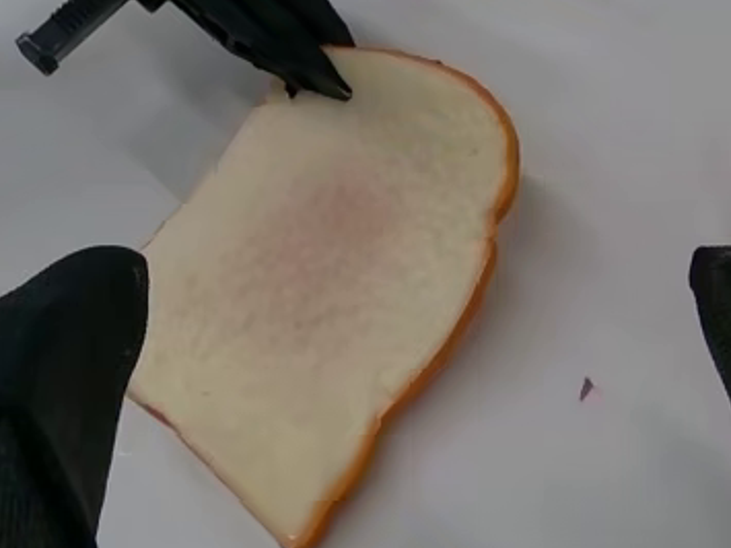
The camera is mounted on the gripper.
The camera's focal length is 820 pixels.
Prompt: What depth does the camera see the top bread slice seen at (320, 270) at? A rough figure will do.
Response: 24 cm

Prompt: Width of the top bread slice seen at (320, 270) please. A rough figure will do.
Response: 14 cm

